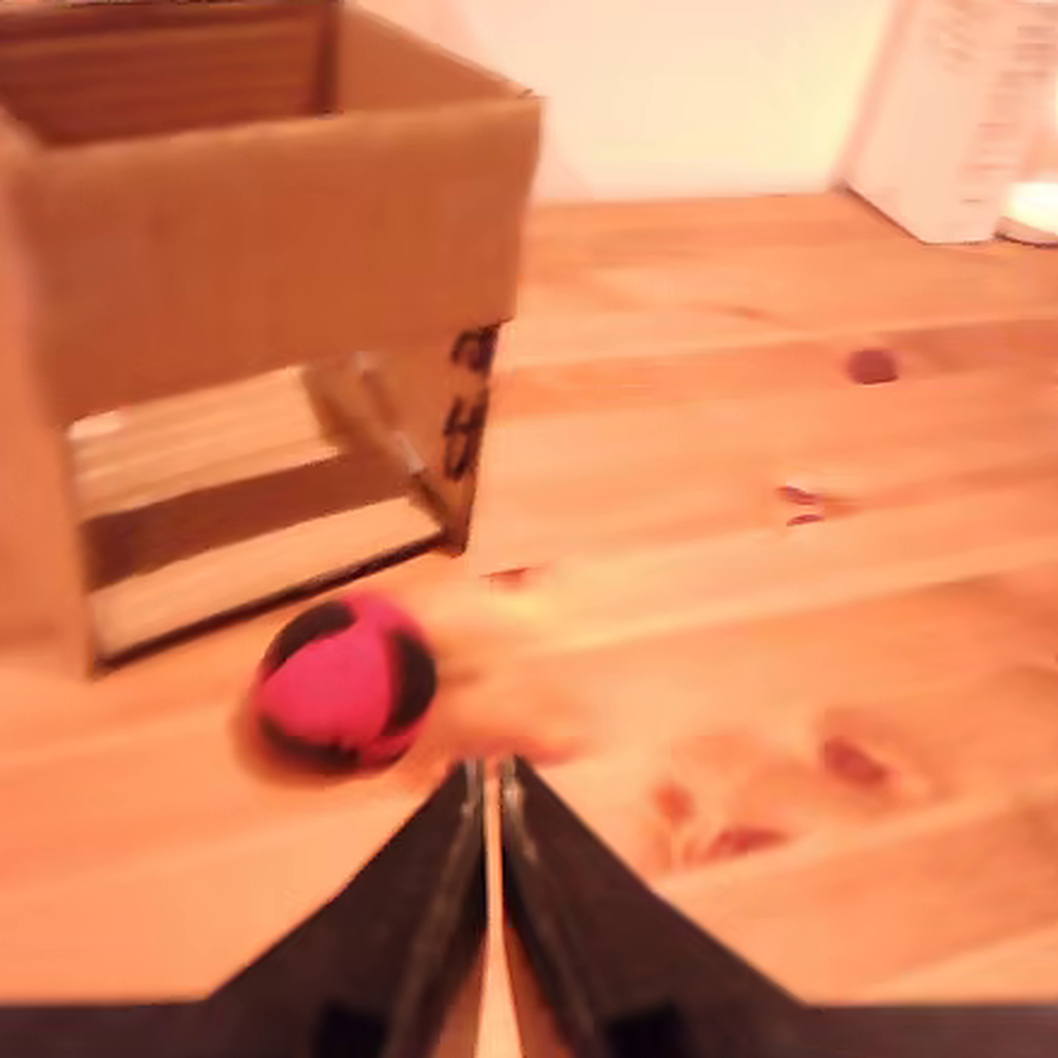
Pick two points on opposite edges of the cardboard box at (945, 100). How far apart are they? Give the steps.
Actual size ~ 10.3 cm
Endpoints: (877, 75), (1032, 133)
Size in pixels = sqrt((1032 - 877)**2 + (133 - 75)**2) = 165 px
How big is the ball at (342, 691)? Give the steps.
Actual size ~ 5.4 cm
Endpoints: (312, 764), (381, 599)
Size in pixels = sqrt((381 - 312)**2 + (764 - 599)**2) = 179 px
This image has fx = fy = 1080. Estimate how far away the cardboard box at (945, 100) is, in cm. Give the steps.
Depth = focal length * actual size / size in pixels = 1080 * 10.3 / 165 = 67.4 cm
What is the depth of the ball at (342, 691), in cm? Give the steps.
Depth = focal length * actual size / size in pixels = 1080 * 5.4 / 179 = 32.6 cm
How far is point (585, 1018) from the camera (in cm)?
7.6
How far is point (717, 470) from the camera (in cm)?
48.4
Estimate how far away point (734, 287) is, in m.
0.628
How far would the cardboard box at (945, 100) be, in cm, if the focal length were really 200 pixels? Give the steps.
Depth = focal length * actual size / size in pixels = 200 * 10.3 / 165 = 12.5 cm
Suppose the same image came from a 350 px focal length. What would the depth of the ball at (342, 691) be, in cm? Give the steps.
Depth = focal length * actual size / size in pixels = 350 * 5.4 / 179 = 10.6 cm
